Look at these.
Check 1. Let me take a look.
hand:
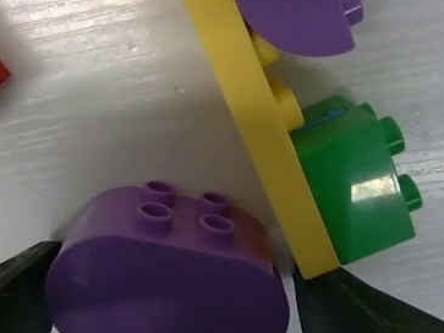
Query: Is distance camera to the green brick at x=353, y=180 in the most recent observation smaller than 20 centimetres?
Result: yes
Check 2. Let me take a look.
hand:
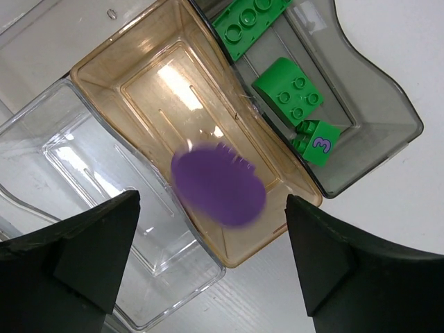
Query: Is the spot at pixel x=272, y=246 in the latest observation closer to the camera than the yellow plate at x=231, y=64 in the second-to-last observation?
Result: no
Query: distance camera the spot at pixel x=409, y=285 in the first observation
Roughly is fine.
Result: 16 centimetres
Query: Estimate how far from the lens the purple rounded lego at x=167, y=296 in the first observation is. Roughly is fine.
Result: 12 centimetres
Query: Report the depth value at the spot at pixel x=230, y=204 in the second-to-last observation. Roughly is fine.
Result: 14 centimetres
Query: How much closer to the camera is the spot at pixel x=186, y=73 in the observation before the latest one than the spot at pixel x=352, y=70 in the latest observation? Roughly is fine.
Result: 7 centimetres
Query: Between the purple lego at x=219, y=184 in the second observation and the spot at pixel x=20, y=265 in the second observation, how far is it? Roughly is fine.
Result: 14 centimetres
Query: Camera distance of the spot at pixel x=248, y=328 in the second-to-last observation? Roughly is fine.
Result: 12 centimetres
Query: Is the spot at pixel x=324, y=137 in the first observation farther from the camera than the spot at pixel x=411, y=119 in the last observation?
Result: no
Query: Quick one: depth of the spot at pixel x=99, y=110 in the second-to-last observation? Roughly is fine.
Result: 13 centimetres
